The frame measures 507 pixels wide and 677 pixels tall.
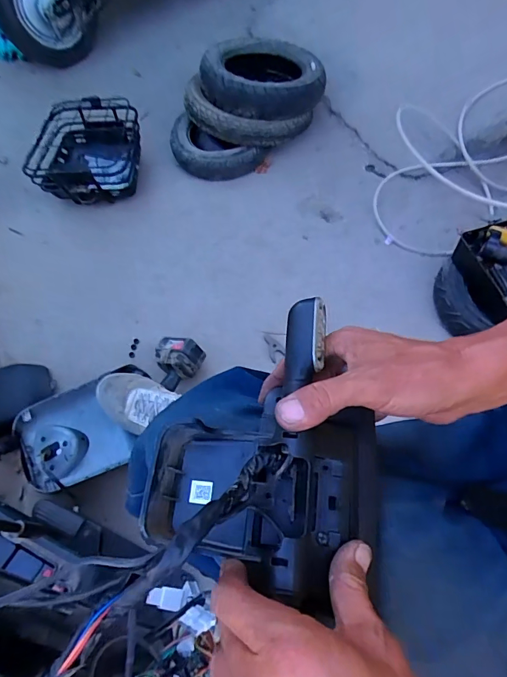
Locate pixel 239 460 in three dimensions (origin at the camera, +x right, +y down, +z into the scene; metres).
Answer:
(-0.010, 0.089, 0.306)

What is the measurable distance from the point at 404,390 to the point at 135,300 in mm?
926

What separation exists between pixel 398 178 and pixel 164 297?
2.518 ft

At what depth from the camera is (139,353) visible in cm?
103.7

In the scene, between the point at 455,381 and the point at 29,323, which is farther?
the point at 29,323

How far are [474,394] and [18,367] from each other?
3.383ft

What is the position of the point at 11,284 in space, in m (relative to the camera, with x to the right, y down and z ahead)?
(-0.658, -0.147, 1.139)

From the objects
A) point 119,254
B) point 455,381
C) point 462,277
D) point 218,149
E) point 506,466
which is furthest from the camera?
point 218,149

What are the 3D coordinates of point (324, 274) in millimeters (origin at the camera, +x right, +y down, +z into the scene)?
(199, -180, 1182)

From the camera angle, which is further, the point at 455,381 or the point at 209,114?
the point at 209,114

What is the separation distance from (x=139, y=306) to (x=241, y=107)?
2.044 ft

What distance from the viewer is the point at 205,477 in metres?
0.303

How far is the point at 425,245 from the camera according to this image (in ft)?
3.783

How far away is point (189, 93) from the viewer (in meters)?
1.194

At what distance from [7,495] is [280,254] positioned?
35.06 inches

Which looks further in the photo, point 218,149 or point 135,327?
point 218,149

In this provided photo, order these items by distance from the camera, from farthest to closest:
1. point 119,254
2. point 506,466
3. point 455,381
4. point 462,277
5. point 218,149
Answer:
point 218,149, point 119,254, point 462,277, point 506,466, point 455,381

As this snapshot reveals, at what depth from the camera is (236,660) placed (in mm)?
208

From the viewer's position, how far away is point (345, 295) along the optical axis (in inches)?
46.20

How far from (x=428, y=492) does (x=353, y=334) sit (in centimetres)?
14.1

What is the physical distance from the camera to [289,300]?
114.3cm

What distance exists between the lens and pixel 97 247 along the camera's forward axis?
1.143 metres

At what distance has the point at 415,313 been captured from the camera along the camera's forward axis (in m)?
1.144
